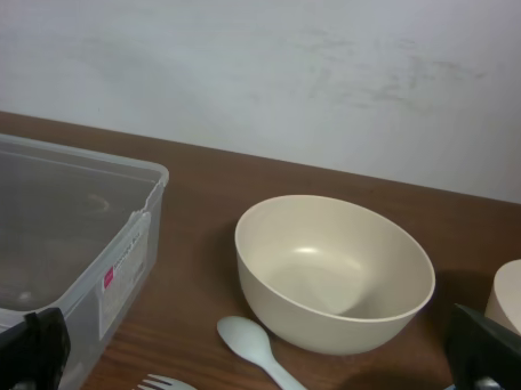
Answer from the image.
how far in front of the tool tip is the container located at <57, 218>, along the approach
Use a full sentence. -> The along-axis distance from the fingertips to the container located at <57, 218> works out to 0.255 metres.
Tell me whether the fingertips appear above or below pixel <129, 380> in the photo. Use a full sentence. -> The fingertips appear above pixel <129, 380> in the photo.
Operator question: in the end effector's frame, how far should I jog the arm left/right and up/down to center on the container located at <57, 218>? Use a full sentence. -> In the gripper's own frame, pointing the fingers straight at the container located at <57, 218> calls for a shift of 0.193 metres to the left and 0.107 metres down.
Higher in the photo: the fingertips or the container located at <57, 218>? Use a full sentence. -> The container located at <57, 218> is higher in the photo.
